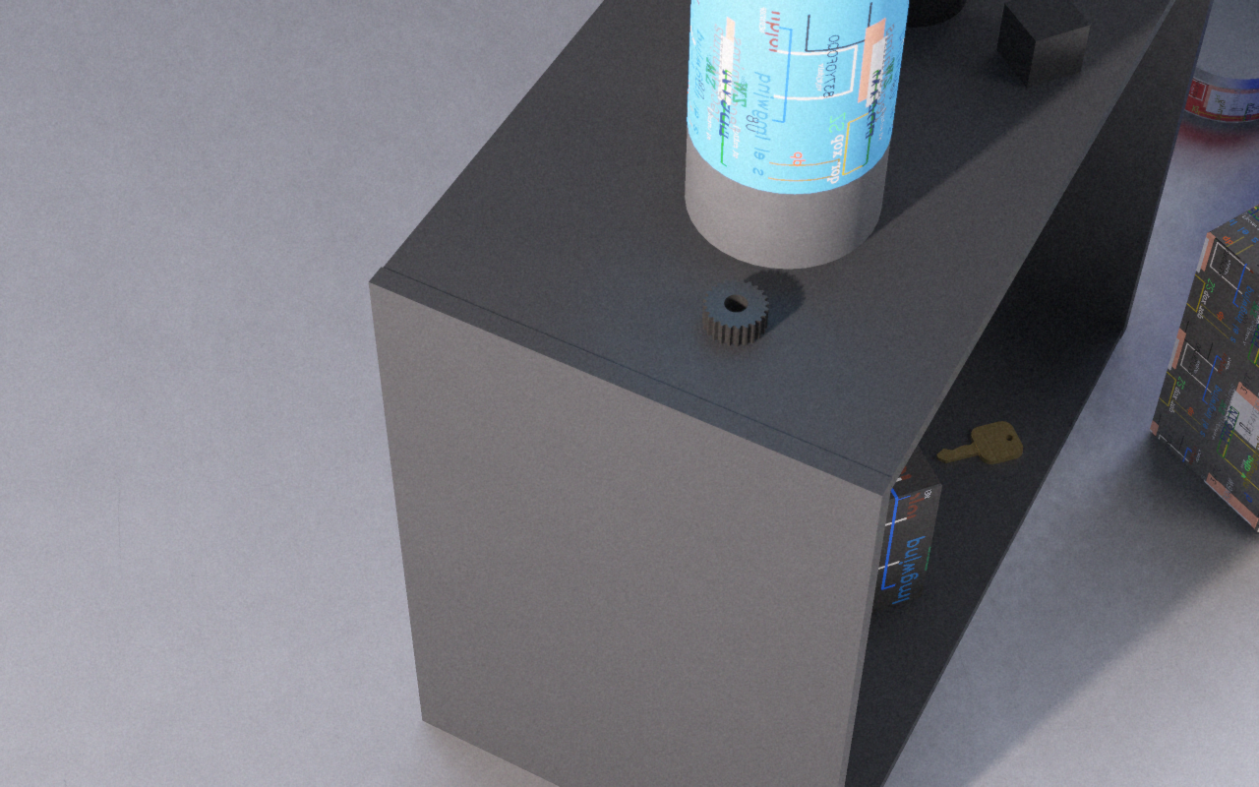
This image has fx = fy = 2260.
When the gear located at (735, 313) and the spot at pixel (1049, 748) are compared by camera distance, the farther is the spot at pixel (1049, 748).
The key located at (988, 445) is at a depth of 117.5cm.
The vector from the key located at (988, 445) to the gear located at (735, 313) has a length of 38.8cm.
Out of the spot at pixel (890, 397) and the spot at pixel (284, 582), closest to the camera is the spot at pixel (890, 397).
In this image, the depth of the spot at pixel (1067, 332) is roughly 123.0cm.
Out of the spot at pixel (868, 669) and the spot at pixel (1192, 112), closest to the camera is the spot at pixel (868, 669).
